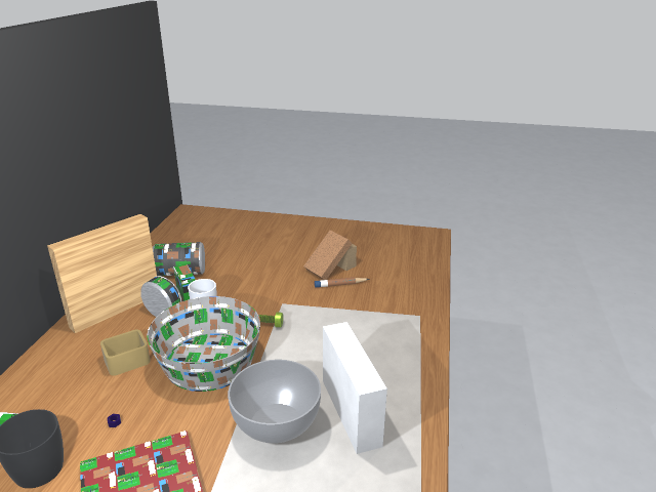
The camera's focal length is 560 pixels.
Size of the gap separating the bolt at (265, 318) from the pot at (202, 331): 4 cm
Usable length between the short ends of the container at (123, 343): 6 cm
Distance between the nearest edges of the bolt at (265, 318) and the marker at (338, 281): 14 cm
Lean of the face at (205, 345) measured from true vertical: 90 degrees
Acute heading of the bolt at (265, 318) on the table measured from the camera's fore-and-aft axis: 83 degrees
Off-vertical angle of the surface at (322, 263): 50 degrees
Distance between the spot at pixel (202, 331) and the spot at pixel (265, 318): 13 cm
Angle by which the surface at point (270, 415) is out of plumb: 90 degrees
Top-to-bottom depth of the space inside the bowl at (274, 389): 7 cm
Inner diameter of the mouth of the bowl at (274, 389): 14 cm
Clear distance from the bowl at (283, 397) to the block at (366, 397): 3 cm
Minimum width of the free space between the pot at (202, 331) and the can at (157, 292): 5 cm
